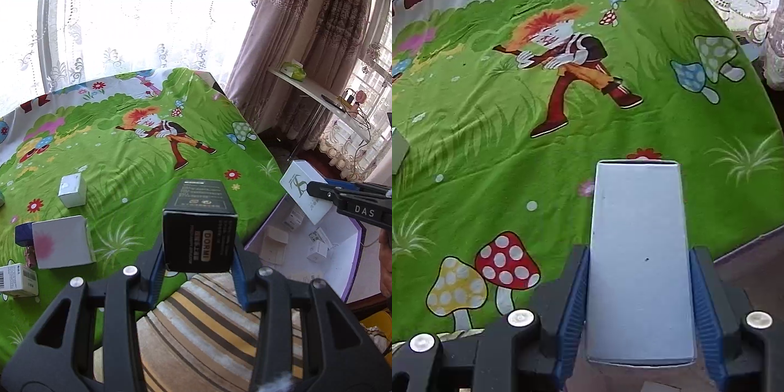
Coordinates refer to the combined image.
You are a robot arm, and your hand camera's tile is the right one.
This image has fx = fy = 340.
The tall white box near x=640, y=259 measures 3 cm across.
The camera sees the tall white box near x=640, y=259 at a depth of 11 cm.
